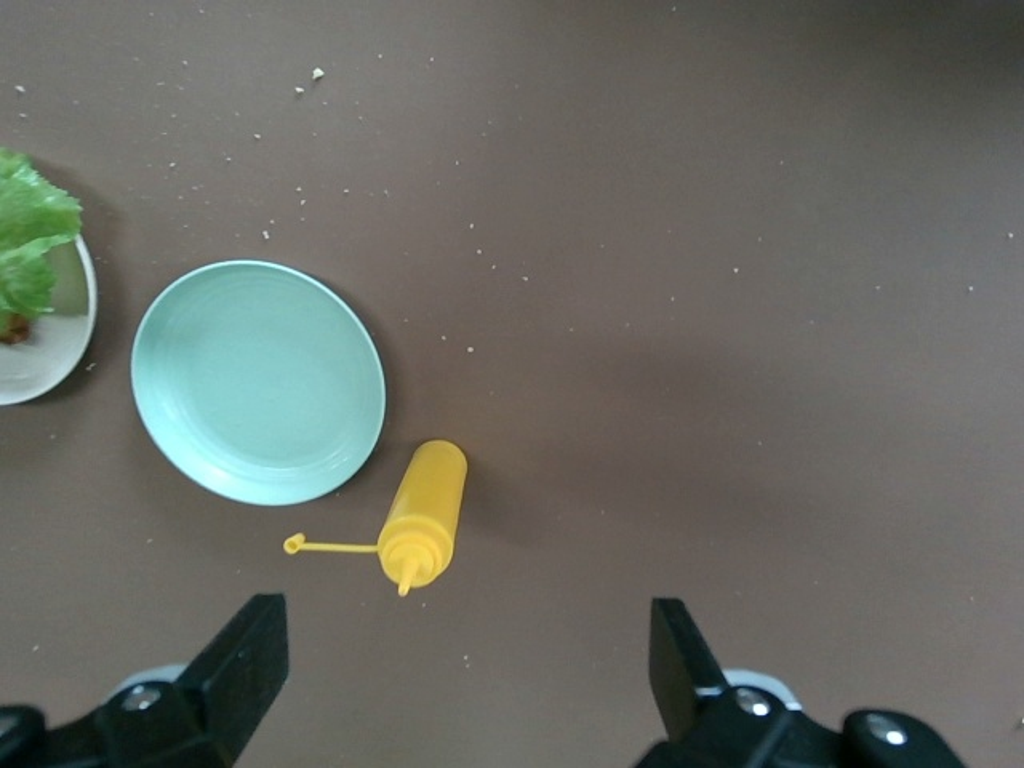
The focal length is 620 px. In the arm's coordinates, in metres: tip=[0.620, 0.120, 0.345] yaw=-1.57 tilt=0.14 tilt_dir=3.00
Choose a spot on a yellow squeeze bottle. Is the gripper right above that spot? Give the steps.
Yellow squeeze bottle: pixel (413, 548)
Going straight down, the gripper lands at: (506, 355)
Error right in the image ~ -0.054 m
Error up in the image ~ -0.089 m
Image right, in the arm's axes = (cos(yaw), sin(yaw)) = (cos(-1.57), sin(-1.57)) = (0.001, -1.000)
Image up, in the arm's axes = (-sin(yaw), cos(yaw)) = (1.000, 0.001)
Move = error right * image right + error up * image up = -0.054 * (0.001, -1.000) + (-0.089) * (1.000, 0.001) = (-0.089, 0.054) m
Target = tip + move = (0.620, 0.120) + (-0.089, 0.054) = (0.531, 0.174) m
Distance to move = sqrt((-0.089)**2 + 0.054**2) = 0.104 m
Lined up (within 0.02 m)? 0.104 >= 0.02, so no
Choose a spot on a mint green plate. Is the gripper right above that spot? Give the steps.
Mint green plate: pixel (258, 376)
Going straight down, the gripper lands at: (506, 355)
Error right in the image ~ -0.201 m
Error up in the image ~ -0.015 m
Image right, in the arm's axes = (cos(yaw), sin(yaw)) = (cos(-1.57), sin(-1.57)) = (0.001, -1.000)
Image up, in the arm's axes = (-sin(yaw), cos(yaw)) = (1.000, 0.001)
Move = error right * image right + error up * image up = -0.201 * (0.001, -1.000) + (-0.015) * (1.000, 0.001) = (-0.015, 0.201) m
Target = tip + move = (0.620, 0.120) + (-0.015, 0.201) = (0.605, 0.321) m
Distance to move = sqrt((-0.015)**2 + 0.201**2) = 0.202 m
Lined up (within 0.02 m)? 0.202 >= 0.02, so no
